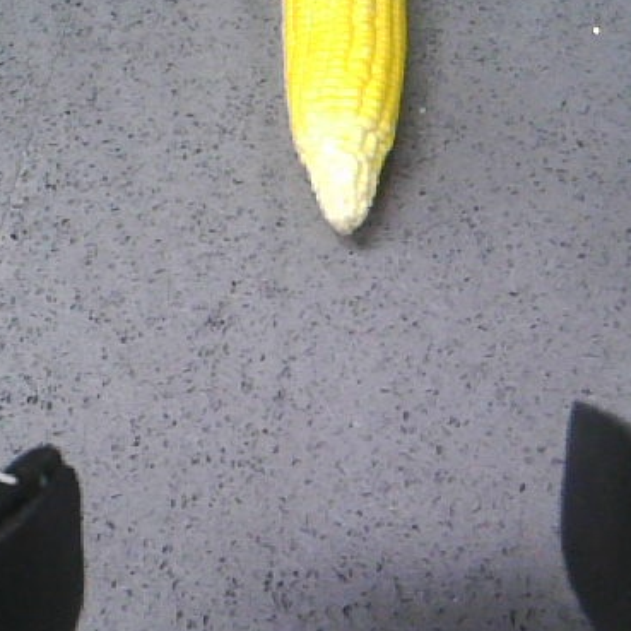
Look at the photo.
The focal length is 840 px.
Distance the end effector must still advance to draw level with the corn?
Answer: ~22.6 cm.
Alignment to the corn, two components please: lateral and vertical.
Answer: Right: 0.8 cm and up: 5.4 cm.
